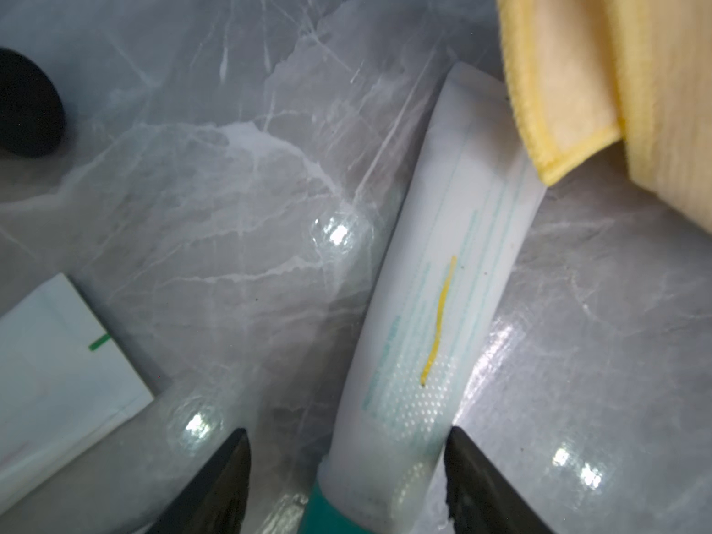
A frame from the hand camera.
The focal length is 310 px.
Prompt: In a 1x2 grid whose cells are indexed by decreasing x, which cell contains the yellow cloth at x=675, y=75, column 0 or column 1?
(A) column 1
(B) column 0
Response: B

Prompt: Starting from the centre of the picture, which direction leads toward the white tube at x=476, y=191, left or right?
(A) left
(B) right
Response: B

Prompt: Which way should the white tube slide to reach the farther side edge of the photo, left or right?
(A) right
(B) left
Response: B

